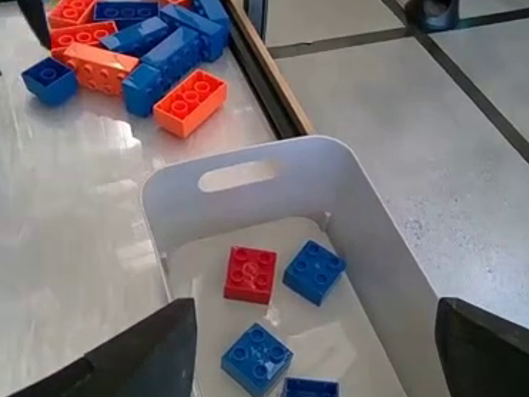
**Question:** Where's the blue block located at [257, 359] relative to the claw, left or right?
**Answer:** left

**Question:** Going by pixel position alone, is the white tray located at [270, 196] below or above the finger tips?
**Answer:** above

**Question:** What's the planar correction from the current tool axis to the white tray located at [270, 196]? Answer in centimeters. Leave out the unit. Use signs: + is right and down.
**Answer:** (-1.0, 2.7)

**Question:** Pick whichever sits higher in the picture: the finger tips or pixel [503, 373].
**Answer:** the finger tips

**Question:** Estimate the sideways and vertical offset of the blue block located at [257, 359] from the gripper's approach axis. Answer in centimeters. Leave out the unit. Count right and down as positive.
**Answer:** (-1.7, 10.6)

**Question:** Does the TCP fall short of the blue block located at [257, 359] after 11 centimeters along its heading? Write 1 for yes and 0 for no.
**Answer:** 1

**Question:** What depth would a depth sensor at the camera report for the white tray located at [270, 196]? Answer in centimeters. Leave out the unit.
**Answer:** 32.9

